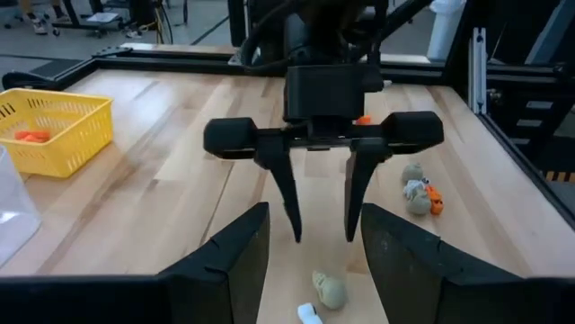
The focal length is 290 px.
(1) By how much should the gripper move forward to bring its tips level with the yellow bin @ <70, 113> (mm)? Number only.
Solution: 297
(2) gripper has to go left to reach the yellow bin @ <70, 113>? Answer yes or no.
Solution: yes
